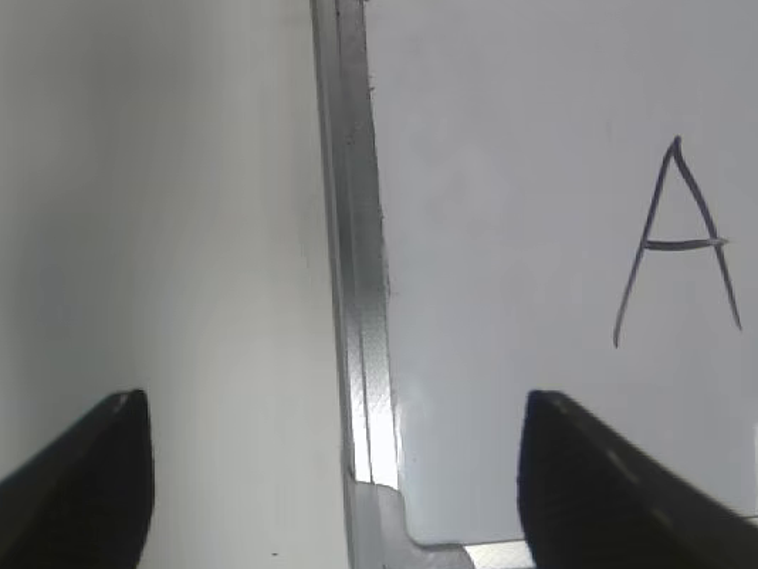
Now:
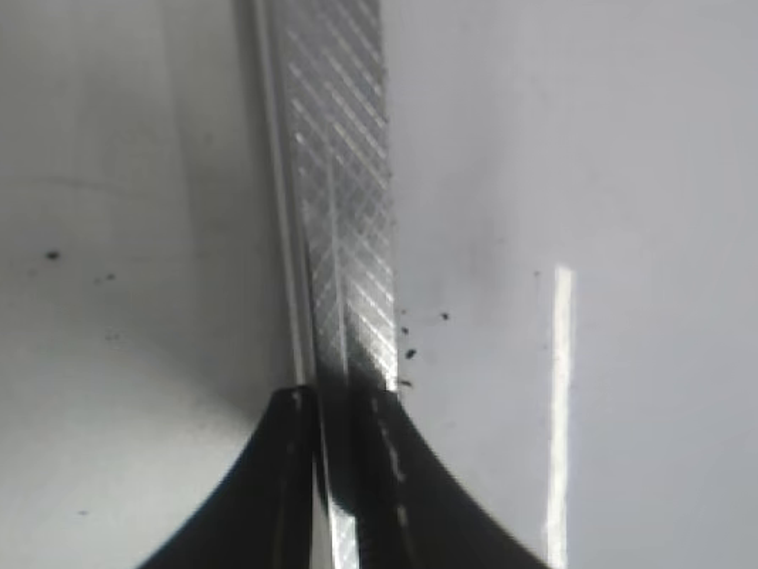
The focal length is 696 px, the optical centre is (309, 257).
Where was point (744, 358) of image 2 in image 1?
[569, 29]
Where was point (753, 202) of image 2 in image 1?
out of view
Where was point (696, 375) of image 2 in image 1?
[537, 32]
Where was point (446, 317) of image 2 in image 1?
out of view
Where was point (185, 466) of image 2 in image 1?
[263, 41]
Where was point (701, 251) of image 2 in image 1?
out of view
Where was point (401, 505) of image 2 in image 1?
on the gripper
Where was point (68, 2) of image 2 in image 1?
out of view
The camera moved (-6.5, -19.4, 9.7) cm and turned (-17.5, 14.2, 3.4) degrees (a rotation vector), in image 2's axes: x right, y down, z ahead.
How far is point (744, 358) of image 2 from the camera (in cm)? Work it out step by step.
Match in image 1: (569, 29)
Lens distortion: small
With the camera's turn undone = (569, 29) rotated by (17.5, -14.2, -3.4) degrees = (389, -230)
Parallax in y = -230 - 358 = -588 px
Pixels from centre = -230 - 257 = -487 px
Depth = (focal length * move down - pixels from centre * move ahead) / parallax = (696 * (-19.4) - (-487) * 9.7) / (-588) = (-13502.4 - (-4723.9)) / (-588) = -8778.5 / (-588) = 14.9 cm
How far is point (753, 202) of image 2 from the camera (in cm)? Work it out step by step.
Match in image 1: out of view, so can't triangulate
Estimated depth ~ 13.9 cm
